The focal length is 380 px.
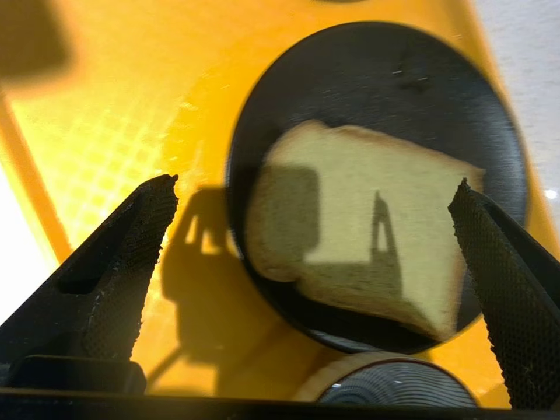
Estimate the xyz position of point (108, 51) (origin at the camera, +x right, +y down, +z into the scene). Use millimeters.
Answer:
(-93, -86, 201)

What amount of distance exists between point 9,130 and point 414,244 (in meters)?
0.223

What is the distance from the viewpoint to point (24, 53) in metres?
0.191

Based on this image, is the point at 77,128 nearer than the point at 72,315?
No

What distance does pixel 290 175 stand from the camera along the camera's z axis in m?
0.201

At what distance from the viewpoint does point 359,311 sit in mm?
208

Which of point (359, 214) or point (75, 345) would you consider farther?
point (359, 214)

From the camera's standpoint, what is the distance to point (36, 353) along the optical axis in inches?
2.47

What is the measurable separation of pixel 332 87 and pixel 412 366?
155 millimetres

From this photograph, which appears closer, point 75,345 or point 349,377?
point 75,345

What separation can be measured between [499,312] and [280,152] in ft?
0.450

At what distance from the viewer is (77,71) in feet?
0.653

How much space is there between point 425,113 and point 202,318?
0.594 ft

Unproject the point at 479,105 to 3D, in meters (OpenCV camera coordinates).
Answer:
(0.125, -0.065, 0.234)

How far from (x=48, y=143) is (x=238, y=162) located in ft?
0.335

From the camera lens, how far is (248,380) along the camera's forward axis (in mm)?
214

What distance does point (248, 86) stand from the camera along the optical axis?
224 millimetres

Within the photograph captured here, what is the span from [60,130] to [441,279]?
223mm

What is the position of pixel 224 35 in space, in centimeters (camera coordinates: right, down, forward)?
(-3.2, -10.2, 21.9)

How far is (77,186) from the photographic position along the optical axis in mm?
202

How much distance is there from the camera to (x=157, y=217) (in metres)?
0.109
